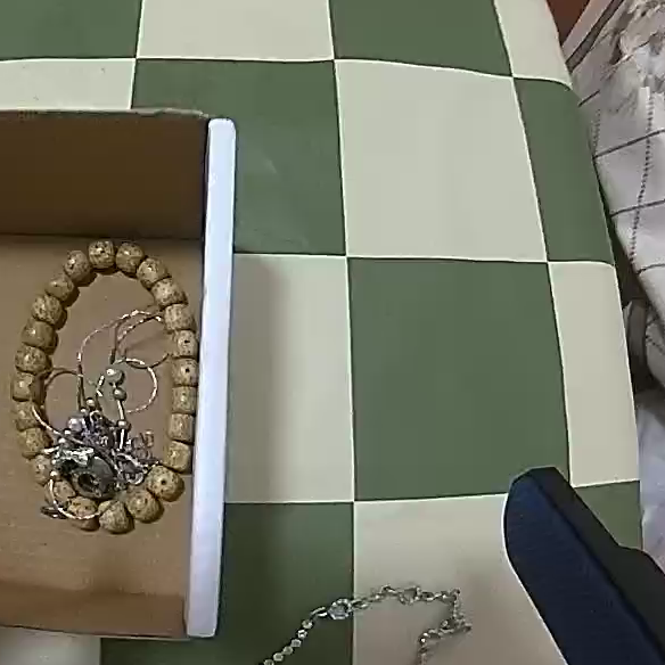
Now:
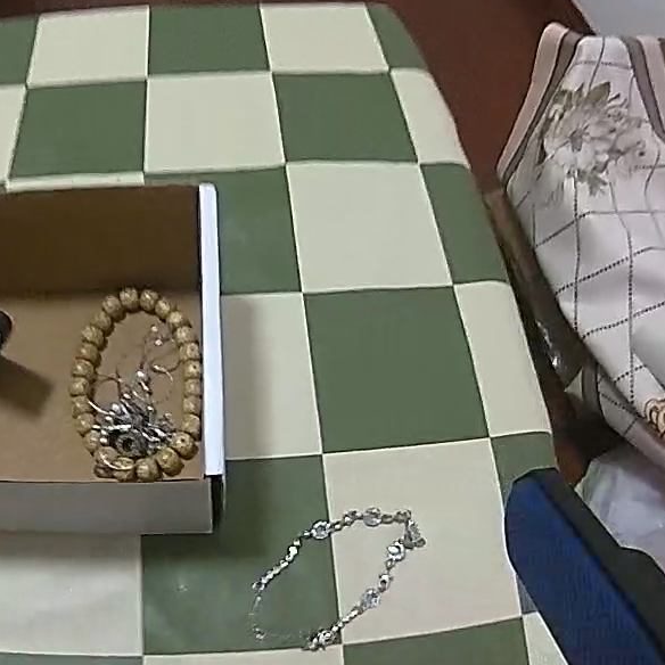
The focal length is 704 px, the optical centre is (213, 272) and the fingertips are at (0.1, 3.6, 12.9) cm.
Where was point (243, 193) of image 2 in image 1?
[272, 99]
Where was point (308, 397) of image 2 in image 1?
[341, 415]
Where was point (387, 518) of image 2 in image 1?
[427, 596]
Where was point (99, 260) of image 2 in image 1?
[66, 199]
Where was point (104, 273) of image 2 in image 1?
[71, 216]
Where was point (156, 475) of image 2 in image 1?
[125, 524]
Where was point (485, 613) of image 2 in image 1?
out of view
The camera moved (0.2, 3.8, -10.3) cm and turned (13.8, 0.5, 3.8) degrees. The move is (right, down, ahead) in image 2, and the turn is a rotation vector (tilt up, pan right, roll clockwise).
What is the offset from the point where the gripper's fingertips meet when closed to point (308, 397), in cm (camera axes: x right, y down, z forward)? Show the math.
In image 1: (341, 415)
Lens distortion: small
Without the rotation = (341, 415) rotated by (-13.8, -0.5, -3.8) degrees = (361, 594)
Parallax in y = 594 - 397 = 197 px
Pixels from centre = 594 - 272 = 322 px
Depth = (focal length * move down - pixels from centre * move ahead) / parallax = (704 * 3.8 - 322 * (-10.3)) / 197 = (2675.2 - (-3316.6)) / 197 = 5991.8 / 197 = 30.4 cm
Right of the camera = (x - centre x) * depth / focal length = (308 - 213) * 30.4 / 704 = 4.1 cm
Down from the camera = (y - centre y) * depth / focal length = (397 - 272) * 30.4 / 704 = 5.4 cm
From the fingertips = (right, down, depth) - fingertips = (4.1, 5.4, 30.4) - (0.1, 3.6, 12.9) = (4.0, 1.8, 17.5) cm
If I closed now, would that point be between the fingertips? no
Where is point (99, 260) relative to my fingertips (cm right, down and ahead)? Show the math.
In image 1: (66, 199)
Lens distortion: small
Without the rotation = (66, 199) rotated by (-13.8, -0.5, -3.8) degrees = (60, 380)
Parallax in y = 380 - 260 = 120 px
Pixels from centre = 380 - 272 = 108 px
Depth = (focal length * move down - pixels from centre * move ahead) / parallax = (704 * 3.8 - 108 * (-10.3)) / 120 = (2675.2 - (-1112.4)) / 120 = 3787.6 / 120 = 31.6 cm
Right of the camera = (x - centre x) * depth / focal length = (99 - 213) * 31.6 / 704 = -5.1 cm
Down from the camera = (y - centre y) * depth / focal length = (260 - 272) * 31.6 / 704 = -0.5 cm
From the fingertips = (right, down, depth) - fingertips = (-5.1, -0.5, 31.6) - (0.1, 3.6, 12.9) = (-5.2, -4.1, 18.7) cm
If I closed now, would that point be between the fingertips? no
